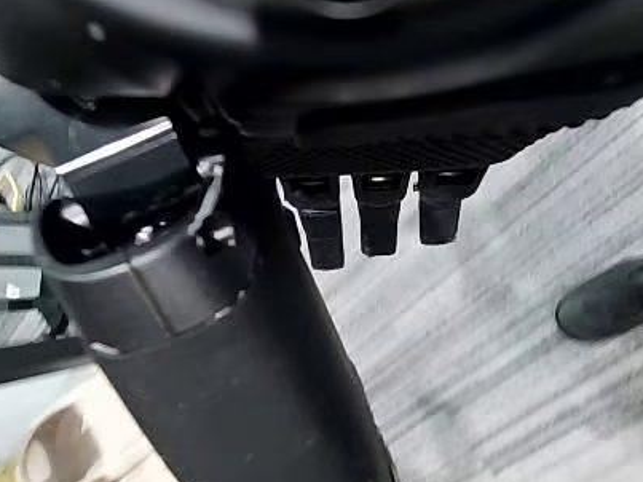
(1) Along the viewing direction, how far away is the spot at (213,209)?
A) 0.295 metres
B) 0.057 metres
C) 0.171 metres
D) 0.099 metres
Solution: B
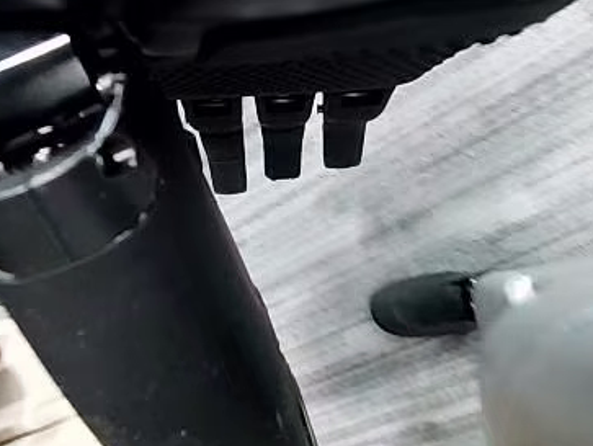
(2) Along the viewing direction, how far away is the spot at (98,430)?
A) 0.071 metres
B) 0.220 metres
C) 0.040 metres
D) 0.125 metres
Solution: A
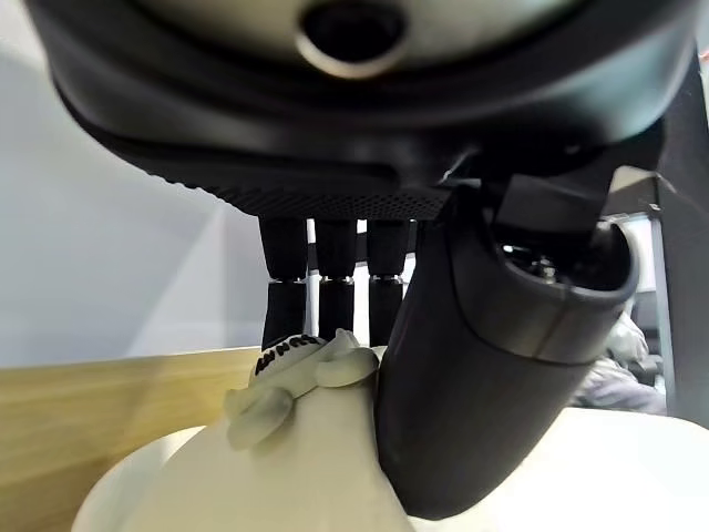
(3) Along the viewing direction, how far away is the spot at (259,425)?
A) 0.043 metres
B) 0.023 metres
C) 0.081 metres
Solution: C
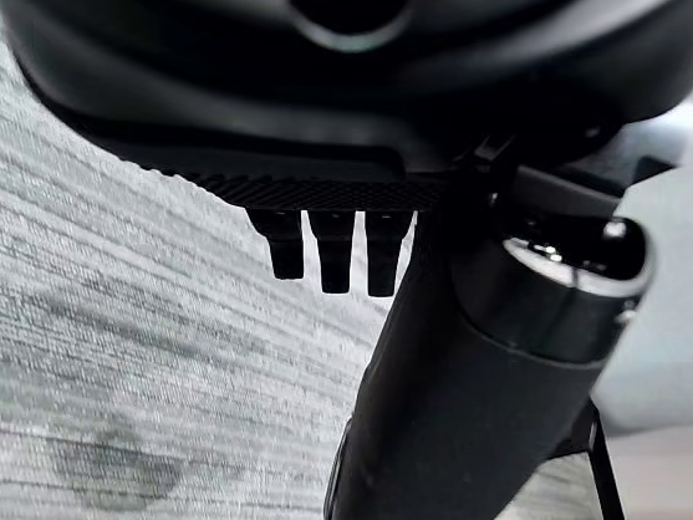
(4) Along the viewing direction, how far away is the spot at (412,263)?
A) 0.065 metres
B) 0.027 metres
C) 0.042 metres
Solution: A
